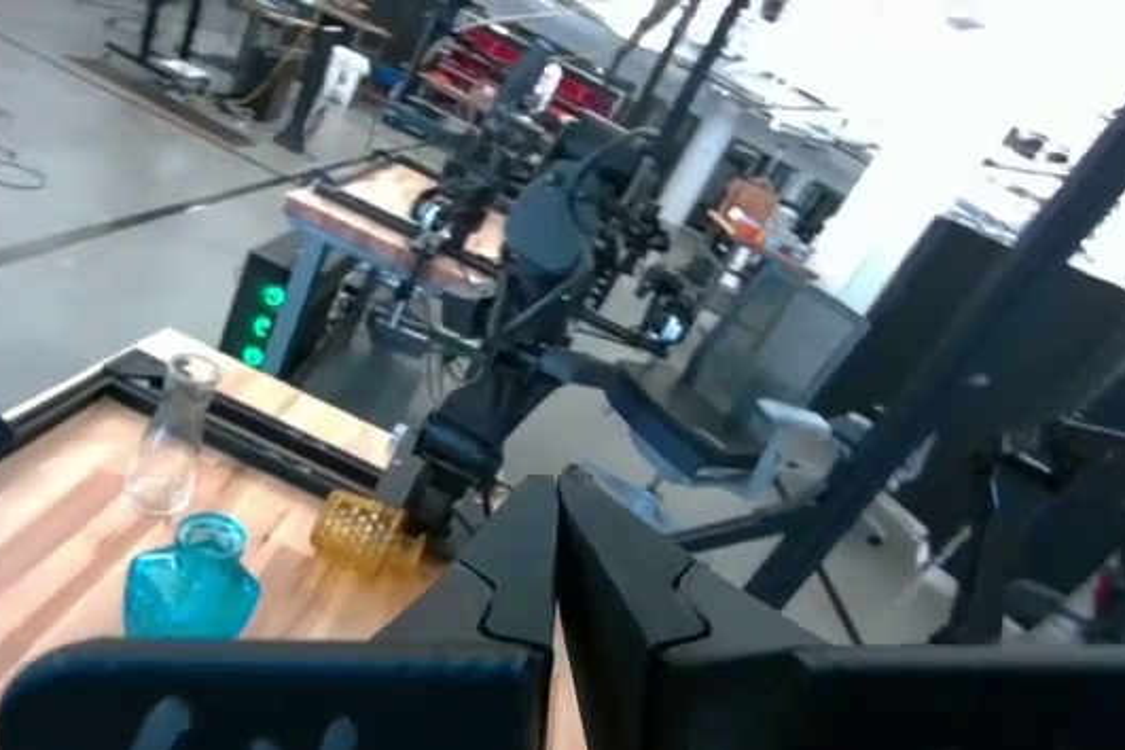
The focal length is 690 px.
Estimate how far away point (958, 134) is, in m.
3.96
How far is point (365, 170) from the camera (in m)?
2.31
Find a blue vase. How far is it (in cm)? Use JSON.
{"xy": [189, 581], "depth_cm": 45.2}
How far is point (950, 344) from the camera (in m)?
0.61
